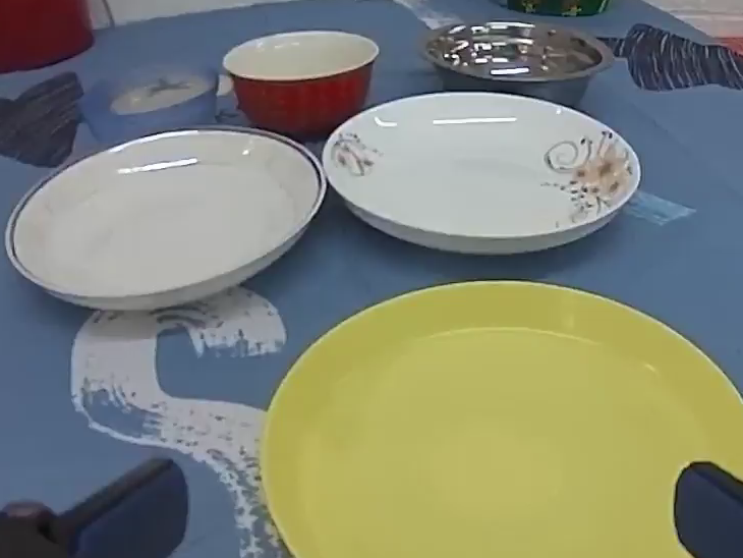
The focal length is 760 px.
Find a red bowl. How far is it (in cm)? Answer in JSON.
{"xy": [301, 86], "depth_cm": 46.7}
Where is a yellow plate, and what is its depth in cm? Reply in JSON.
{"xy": [470, 458], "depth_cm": 28.4}
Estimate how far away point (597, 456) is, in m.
0.284
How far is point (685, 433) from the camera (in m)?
0.293
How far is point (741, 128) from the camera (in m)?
0.556
